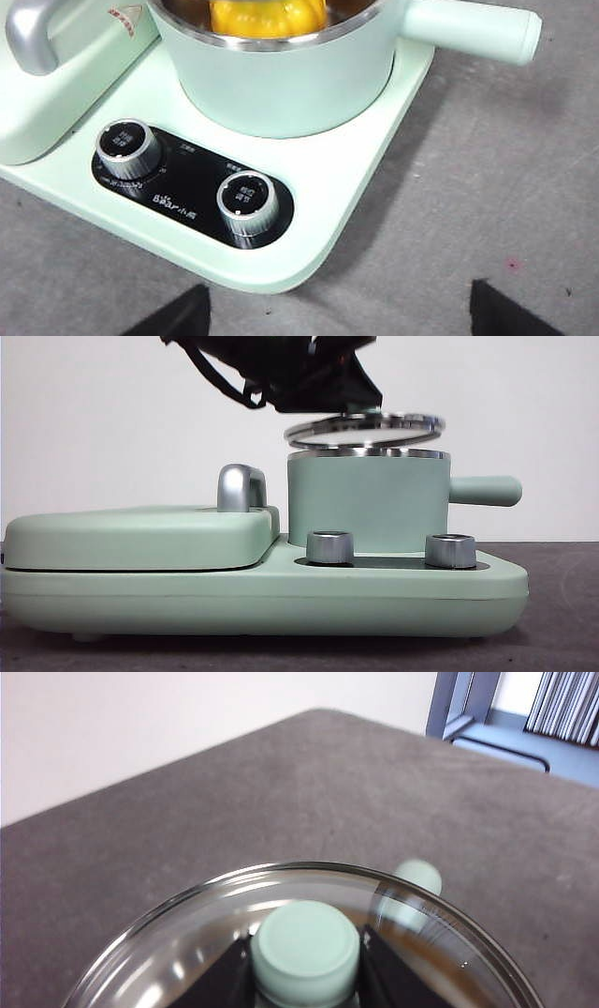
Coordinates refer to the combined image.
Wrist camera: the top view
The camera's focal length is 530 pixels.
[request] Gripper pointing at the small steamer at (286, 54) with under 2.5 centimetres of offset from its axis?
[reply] Nope.
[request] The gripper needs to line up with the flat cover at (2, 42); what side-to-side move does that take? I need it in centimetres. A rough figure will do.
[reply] 21 centimetres to the left.
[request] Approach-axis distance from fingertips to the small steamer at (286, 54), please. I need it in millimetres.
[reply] 182 millimetres.
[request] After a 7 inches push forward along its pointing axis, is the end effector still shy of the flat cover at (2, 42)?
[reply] Yep.
